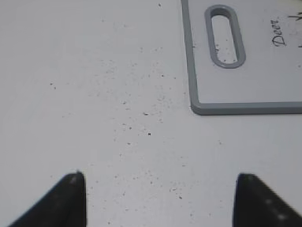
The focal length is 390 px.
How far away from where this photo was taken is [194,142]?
0.386m

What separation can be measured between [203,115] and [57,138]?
0.150 metres

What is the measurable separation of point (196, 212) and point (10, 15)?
0.349 metres

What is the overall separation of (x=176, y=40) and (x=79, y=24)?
127mm

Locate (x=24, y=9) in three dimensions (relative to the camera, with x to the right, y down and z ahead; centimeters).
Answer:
(-16.7, -13.8, 51.2)

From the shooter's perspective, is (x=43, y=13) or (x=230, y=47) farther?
(x=43, y=13)

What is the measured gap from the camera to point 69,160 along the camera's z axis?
37.7cm

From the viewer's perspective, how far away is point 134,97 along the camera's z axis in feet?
1.381

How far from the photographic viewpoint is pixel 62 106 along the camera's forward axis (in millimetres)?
416

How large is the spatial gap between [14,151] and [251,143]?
0.234m

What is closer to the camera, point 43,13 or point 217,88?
point 217,88

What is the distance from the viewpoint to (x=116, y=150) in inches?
15.05

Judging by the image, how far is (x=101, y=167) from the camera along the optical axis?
1.219 feet

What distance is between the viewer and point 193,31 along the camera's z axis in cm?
47.3

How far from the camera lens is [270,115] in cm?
40.3

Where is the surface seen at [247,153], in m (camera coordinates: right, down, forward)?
(0.093, 0.039, 0.377)

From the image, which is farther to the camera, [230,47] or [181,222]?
[230,47]
